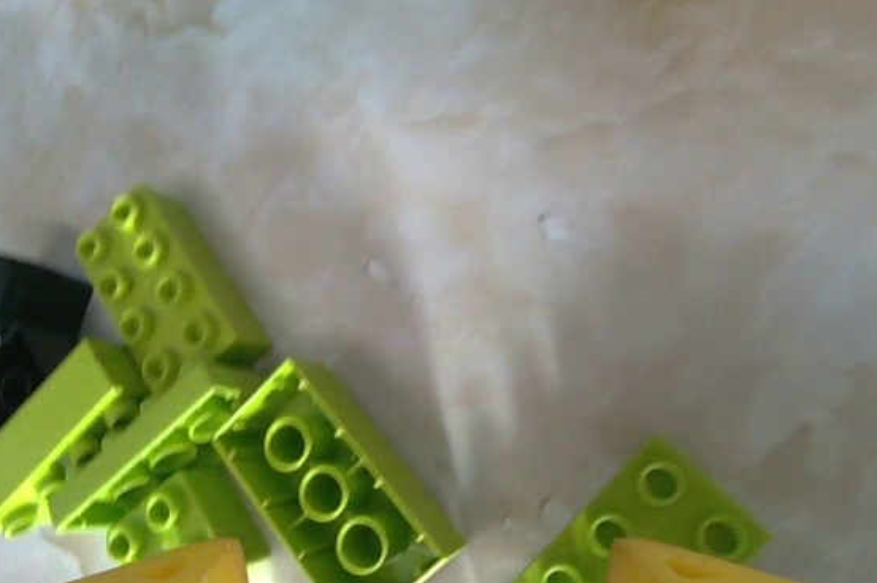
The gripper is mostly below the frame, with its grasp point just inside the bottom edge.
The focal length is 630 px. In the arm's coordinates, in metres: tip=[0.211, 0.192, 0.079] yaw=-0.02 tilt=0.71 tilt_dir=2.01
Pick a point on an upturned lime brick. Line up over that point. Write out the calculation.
Upturned lime brick: at (337, 495)
Where the gripper would land: (523, 517)
Offset right in the image: about -0.043 m
Offset up in the image: about 0.005 m
Image right, in the arm's axes = (cos(yaw), sin(yaw)) = (cos(-0.02), sin(-0.02)) = (1.000, -0.020)
Image up, in the arm's axes = (-sin(yaw), cos(yaw)) = (0.020, 1.000)
Move = offset right * image right + offset up * image up = -0.043 * (1.000, -0.020) + 0.005 * (0.020, 1.000) = (-0.043, 0.006) m
New position = tip + move = (0.211, 0.192) + (-0.043, 0.006) = (0.168, 0.198) m
Length of the move = sqrt((-0.043)^2 + 0.006^2) = 0.043 m
Lined up to begin with (within 0.02 m)? 0.043 >= 0.02, so no
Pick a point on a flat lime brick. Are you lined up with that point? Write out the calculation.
Flat lime brick: at (592, 560)
Where the gripper would land: (523, 517)
Offset right in the image: about 0.018 m
Offset up in the image: about -0.009 m
Image right, in the arm's axes = (cos(yaw), sin(yaw)) = (cos(-0.02), sin(-0.02)) = (1.000, -0.020)
Image up, in the arm's axes = (-sin(yaw), cos(yaw)) = (0.020, 1.000)
Move = offset right * image right + offset up * image up = 0.018 * (1.000, -0.020) + (-0.009) * (0.020, 1.000) = (0.018, -0.009) m
New position = tip + move = (0.211, 0.192) + (0.018, -0.009) = (0.229, 0.183) m
Length of the move = sqrt(0.018^2 + (-0.009)^2) = 0.02012 m
Lined up (within 0.02 m)? 0.02012 >= 0.02, so no
